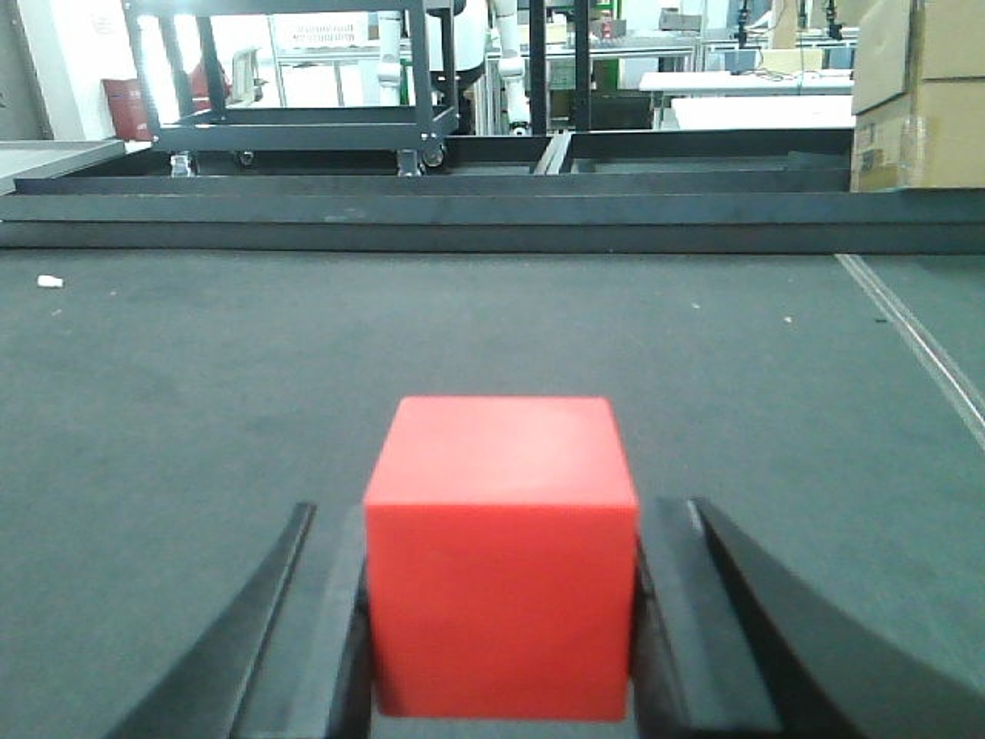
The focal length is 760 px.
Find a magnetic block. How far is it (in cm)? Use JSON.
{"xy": [500, 576], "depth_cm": 9.5}
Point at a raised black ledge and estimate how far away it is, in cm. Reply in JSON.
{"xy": [462, 214], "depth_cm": 99.0}
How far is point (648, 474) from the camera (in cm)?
54.7
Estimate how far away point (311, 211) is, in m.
1.023
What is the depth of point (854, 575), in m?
0.447
